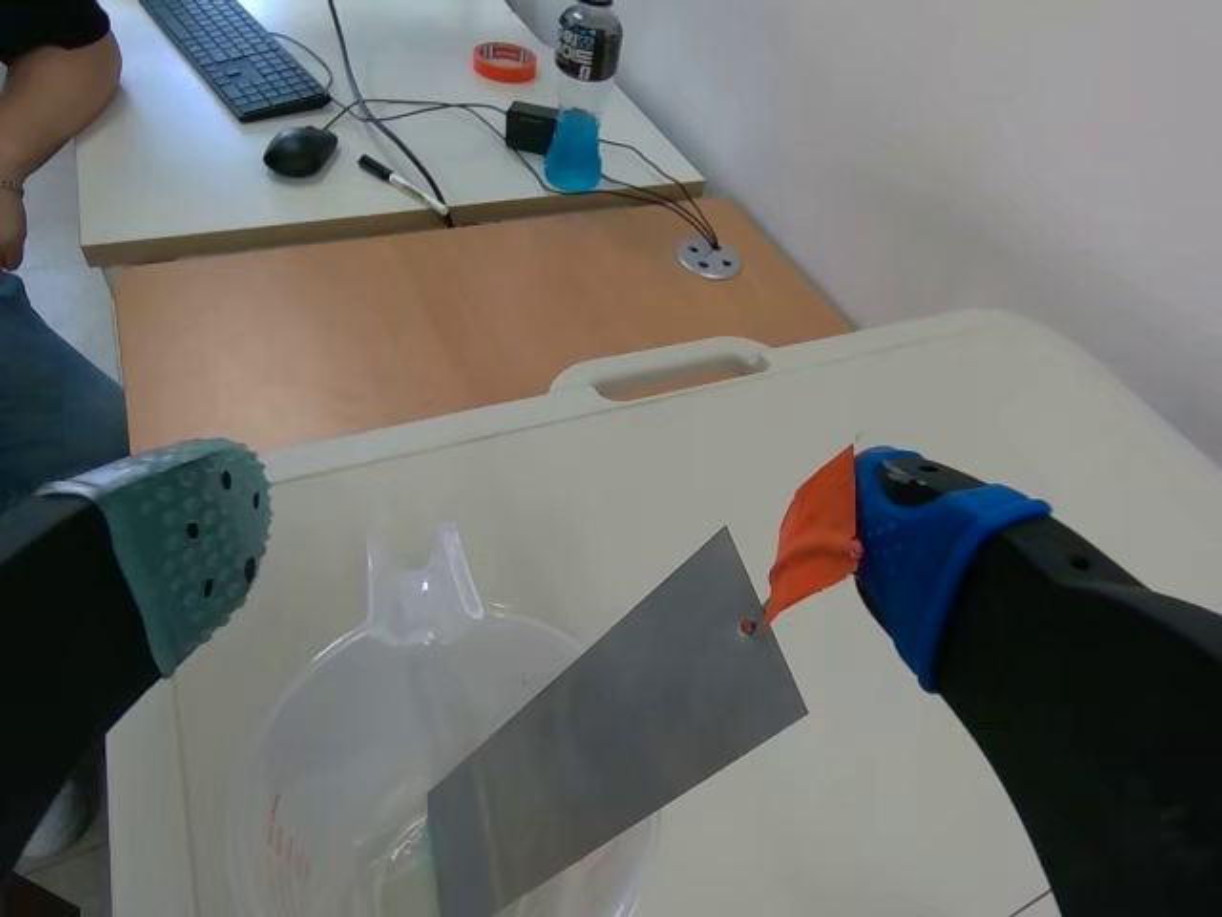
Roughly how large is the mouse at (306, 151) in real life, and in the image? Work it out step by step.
Physical size ≈ 6.9 cm
Opposite edges: (266, 151), (333, 151)
Apparent size = 333 - 266 = 67 px
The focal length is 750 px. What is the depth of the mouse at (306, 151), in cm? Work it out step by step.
Depth = focal length × physical size / apparent size = 750 × 6.9 / 67 = 77.2 cm
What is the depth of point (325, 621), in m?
0.276
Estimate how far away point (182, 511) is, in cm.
9.6
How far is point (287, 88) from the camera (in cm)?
89.9
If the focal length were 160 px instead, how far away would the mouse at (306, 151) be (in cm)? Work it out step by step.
Depth = focal length × physical size / apparent size = 160 × 6.9 / 67 = 16.5 cm
